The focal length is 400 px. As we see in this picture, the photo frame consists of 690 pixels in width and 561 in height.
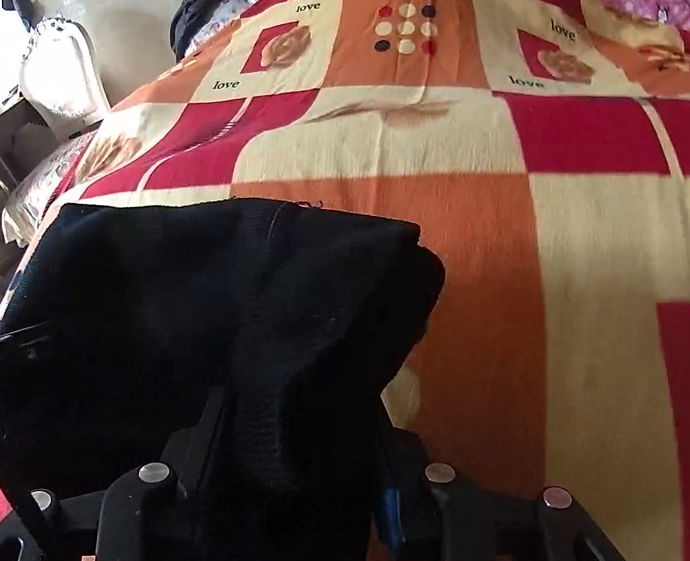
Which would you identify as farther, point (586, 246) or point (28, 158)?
point (28, 158)

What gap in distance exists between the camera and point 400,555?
0.065 m

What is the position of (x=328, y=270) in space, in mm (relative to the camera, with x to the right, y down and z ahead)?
(-5, -3, 125)

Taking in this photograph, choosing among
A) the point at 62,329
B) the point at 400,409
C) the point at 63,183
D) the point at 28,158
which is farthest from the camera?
the point at 28,158

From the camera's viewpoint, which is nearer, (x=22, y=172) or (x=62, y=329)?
(x=62, y=329)

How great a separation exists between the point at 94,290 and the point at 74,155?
1.335 meters

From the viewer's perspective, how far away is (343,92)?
0.537 m

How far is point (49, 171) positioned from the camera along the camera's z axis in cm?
109.0

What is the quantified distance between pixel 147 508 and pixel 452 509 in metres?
0.059

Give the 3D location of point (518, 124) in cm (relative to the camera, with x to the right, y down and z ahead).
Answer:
(14.2, -12.4, 28.1)

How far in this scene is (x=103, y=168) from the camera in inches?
23.57

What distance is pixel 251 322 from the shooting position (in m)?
0.127

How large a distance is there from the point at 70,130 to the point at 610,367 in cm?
190.6

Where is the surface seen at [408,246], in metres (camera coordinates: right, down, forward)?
(0.021, -0.011, 0.127)

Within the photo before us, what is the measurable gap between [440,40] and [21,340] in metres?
0.688

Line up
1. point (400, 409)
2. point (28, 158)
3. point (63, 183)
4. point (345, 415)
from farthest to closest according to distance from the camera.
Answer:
point (28, 158) → point (63, 183) → point (400, 409) → point (345, 415)

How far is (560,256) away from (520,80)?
1.376ft

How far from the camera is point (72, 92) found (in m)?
1.219

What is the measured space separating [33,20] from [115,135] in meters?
1.454

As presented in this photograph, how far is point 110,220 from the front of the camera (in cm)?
16.2

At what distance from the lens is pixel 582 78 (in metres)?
0.503

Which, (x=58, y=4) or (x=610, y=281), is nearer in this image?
(x=610, y=281)

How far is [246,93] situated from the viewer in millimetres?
618
